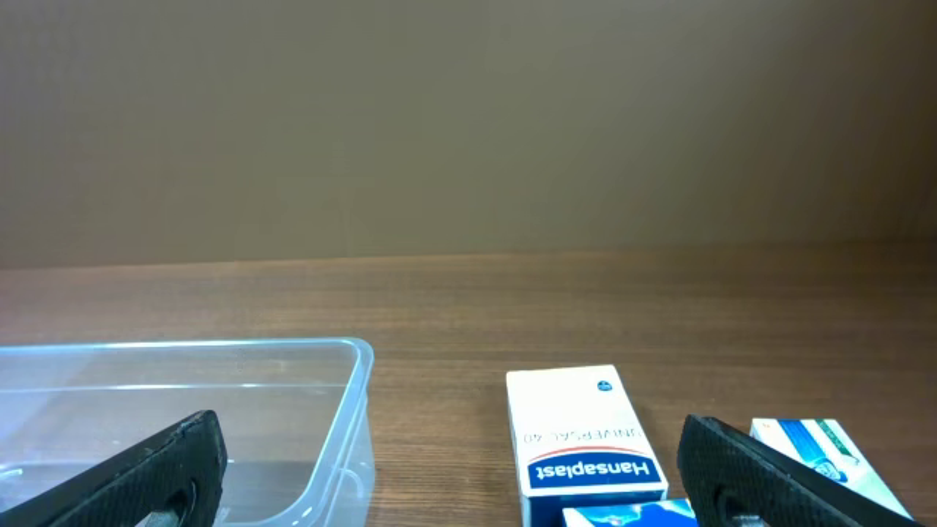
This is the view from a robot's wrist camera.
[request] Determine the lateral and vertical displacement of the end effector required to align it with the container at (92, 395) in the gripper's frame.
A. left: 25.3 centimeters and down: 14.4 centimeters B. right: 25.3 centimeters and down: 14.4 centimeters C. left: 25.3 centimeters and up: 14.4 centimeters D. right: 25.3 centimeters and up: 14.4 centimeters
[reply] A. left: 25.3 centimeters and down: 14.4 centimeters
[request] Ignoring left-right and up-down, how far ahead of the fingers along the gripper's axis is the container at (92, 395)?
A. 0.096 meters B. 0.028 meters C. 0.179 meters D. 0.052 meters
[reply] C. 0.179 meters
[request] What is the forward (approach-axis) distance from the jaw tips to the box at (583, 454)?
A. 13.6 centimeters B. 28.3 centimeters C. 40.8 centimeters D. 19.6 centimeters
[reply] A. 13.6 centimeters
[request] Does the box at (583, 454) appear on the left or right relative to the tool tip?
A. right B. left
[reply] A. right
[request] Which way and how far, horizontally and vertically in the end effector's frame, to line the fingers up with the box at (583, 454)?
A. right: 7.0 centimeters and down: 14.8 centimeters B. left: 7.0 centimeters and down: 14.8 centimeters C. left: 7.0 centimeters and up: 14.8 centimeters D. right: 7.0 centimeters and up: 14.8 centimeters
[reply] A. right: 7.0 centimeters and down: 14.8 centimeters
